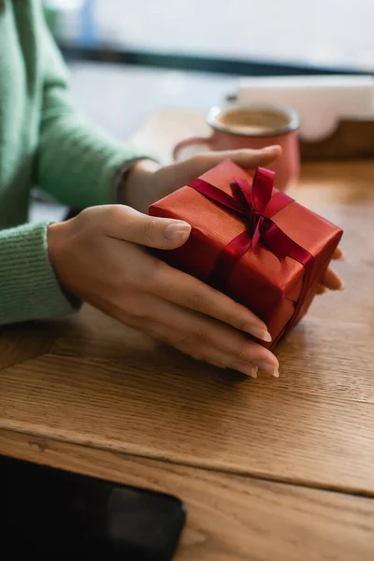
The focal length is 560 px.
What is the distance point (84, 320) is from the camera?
0.59 m

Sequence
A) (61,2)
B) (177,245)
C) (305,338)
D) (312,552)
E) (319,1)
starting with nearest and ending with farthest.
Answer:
1. (312,552)
2. (177,245)
3. (305,338)
4. (319,1)
5. (61,2)

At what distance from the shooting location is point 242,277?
17.5 inches

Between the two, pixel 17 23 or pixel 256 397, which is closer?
pixel 256 397

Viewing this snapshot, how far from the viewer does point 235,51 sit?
1.29 metres

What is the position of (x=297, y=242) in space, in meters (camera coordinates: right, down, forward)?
(0.09, -0.03, 0.47)

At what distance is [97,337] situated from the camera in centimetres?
57

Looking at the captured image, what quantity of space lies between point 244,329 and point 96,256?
0.52ft

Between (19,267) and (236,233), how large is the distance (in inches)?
8.7

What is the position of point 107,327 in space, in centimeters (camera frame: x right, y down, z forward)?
(-8, 5, 58)

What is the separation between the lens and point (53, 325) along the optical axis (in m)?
0.59

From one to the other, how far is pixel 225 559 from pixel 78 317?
0.30 meters

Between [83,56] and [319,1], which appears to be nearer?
[319,1]

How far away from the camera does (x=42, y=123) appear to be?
842 mm

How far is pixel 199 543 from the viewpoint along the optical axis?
38 centimetres

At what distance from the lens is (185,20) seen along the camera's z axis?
129 cm

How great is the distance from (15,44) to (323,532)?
0.73 meters

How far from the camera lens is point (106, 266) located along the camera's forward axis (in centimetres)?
52

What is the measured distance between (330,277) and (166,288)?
191 millimetres

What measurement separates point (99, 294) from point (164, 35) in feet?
3.23

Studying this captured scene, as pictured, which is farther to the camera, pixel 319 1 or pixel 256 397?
pixel 319 1

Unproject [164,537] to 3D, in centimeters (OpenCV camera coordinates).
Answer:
(-2, 17, 38)

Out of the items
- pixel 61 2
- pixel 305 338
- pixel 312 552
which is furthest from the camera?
pixel 61 2
